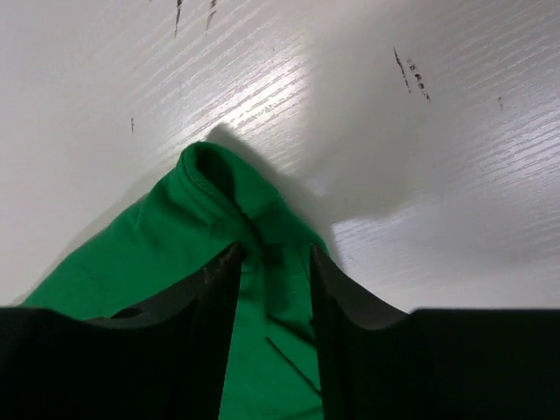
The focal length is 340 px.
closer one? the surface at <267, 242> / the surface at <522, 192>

The surface at <522, 192>, I think.

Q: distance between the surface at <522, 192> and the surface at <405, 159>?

~46mm

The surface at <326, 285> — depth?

97mm, roughly.

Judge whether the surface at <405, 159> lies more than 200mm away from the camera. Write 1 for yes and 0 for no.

0

